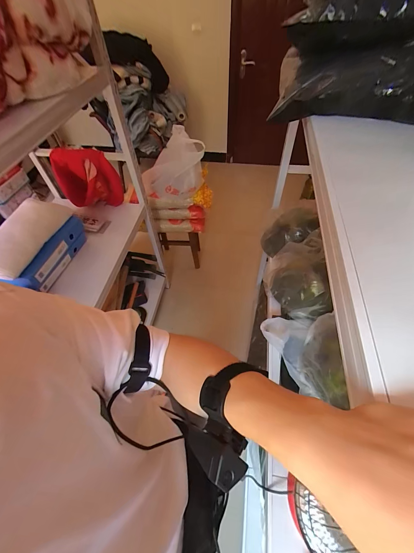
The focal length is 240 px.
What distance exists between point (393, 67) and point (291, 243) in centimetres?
50.5

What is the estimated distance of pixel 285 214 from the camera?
900 mm

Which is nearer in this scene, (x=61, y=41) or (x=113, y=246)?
(x=61, y=41)

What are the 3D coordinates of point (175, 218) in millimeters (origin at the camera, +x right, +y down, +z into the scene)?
(-188, -345, 1450)

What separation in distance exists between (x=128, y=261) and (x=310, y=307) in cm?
112.9

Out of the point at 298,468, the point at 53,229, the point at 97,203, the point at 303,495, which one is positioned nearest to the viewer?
the point at 298,468

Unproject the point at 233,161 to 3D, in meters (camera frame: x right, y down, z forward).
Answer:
(0.255, -1.116, 2.375)

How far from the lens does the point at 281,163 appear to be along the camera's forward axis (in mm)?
920

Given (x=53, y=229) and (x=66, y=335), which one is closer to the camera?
(x=66, y=335)

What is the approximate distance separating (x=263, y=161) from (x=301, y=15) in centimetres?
218.1

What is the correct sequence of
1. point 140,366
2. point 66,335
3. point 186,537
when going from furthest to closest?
point 186,537
point 140,366
point 66,335

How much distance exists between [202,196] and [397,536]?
134.6cm

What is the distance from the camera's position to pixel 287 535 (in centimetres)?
79.8

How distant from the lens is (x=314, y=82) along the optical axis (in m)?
0.42

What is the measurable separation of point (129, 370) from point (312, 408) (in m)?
0.22

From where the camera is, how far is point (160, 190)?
4.279 ft

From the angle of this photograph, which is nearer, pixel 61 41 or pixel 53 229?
pixel 61 41

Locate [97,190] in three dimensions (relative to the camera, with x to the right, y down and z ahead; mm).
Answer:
(-513, -403, 1145)

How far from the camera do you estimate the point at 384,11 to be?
359 mm

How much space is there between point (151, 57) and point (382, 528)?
7.760 ft

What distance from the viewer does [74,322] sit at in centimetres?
28.6

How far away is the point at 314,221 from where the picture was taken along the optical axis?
0.85m

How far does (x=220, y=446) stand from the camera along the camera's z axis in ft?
0.75
